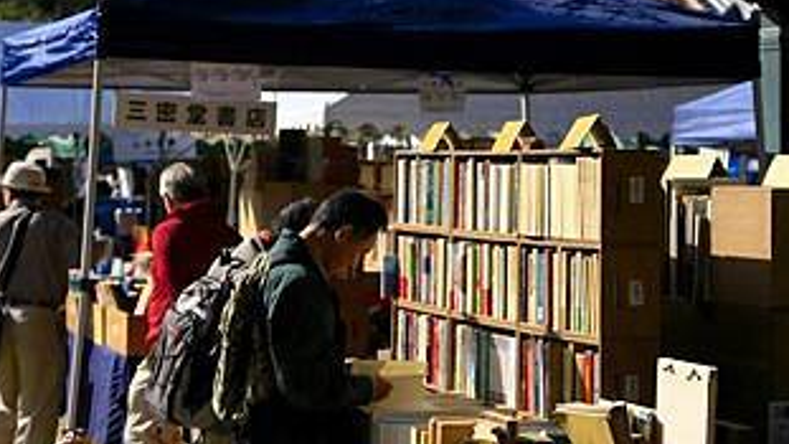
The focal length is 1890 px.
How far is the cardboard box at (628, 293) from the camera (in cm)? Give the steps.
Edges: (632, 248), (632, 337)
Actual size ≈ 28.5 cm
Size in the image = 337 − 248 = 89 px
Distance = focal length × actual size ÷ size in the image = 1890 × 28.5 ÷ 89 = 605.2 cm
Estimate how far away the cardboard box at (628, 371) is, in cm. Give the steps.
Edges: (630, 337), (630, 402)
Actual size ≈ 20.8 cm
Size in the image = 402 − 337 = 65 px
Distance = focal length × actual size ÷ size in the image = 1890 × 20.8 ÷ 65 = 604.8 cm
